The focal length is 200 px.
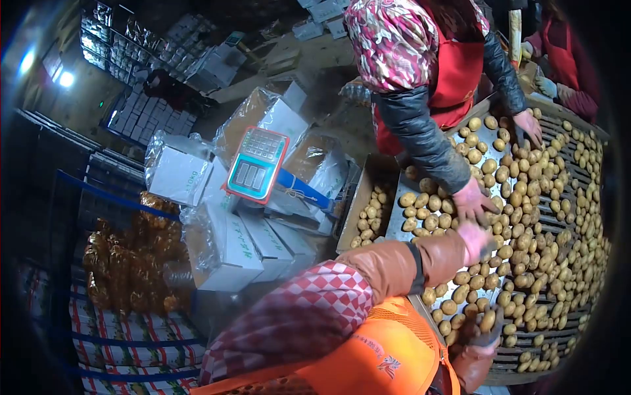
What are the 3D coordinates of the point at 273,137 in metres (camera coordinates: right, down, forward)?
(-0.122, -0.183, 0.667)

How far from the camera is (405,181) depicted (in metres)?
0.61

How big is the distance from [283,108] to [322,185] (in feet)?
1.42

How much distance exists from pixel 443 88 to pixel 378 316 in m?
0.48

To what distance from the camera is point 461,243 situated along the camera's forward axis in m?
0.30

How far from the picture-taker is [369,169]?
2.773ft

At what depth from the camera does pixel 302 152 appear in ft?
3.92

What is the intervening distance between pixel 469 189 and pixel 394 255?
32.1 centimetres

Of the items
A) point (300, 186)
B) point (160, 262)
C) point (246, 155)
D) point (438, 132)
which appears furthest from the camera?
point (160, 262)

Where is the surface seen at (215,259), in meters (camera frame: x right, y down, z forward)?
(-0.398, 0.293, 0.761)

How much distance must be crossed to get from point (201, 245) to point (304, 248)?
713 millimetres

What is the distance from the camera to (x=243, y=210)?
48.86 inches

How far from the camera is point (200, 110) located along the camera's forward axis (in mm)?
2874

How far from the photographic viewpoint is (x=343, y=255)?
1.048 ft

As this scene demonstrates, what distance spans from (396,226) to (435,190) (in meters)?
0.17

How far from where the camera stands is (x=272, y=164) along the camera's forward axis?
64.3 cm

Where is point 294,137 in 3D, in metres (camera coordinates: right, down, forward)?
(-0.078, -0.287, 1.058)

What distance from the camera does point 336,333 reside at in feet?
0.51

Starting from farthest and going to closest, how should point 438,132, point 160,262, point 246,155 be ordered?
1. point 160,262
2. point 246,155
3. point 438,132

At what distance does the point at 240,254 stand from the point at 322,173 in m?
0.57

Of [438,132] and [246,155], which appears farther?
[246,155]
